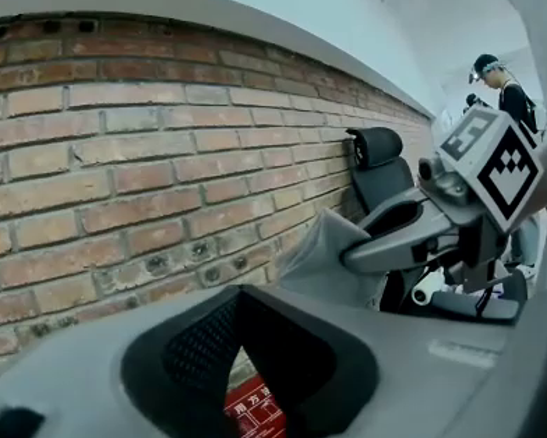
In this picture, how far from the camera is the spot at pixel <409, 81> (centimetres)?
The estimated depth of the spot at pixel <409, 81> from the camera is 146.1cm.

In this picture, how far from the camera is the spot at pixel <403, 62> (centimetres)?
The estimated depth of the spot at pixel <403, 62> from the camera is 144.1cm.

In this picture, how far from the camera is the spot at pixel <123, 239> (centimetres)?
The estimated depth of the spot at pixel <123, 239> from the camera is 32.3cm.

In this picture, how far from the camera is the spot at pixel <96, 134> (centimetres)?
The estimated depth of the spot at pixel <96, 134> from the camera is 27.6cm.

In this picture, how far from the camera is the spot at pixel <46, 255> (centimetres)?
The estimated depth of the spot at pixel <46, 255> from the camera is 23.1cm.

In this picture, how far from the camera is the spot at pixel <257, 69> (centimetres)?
The estimated depth of the spot at pixel <257, 69> from the camera is 52.3cm.

